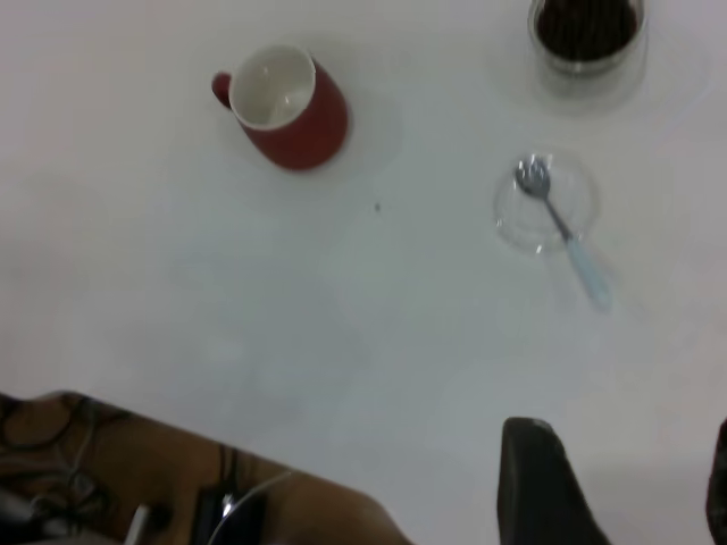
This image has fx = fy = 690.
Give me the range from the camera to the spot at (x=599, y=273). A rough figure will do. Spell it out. fifty-six centimetres
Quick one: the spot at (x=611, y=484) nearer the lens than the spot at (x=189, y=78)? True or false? true
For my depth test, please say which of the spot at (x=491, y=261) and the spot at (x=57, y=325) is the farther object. the spot at (x=57, y=325)
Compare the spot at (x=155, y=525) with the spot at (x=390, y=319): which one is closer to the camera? the spot at (x=390, y=319)
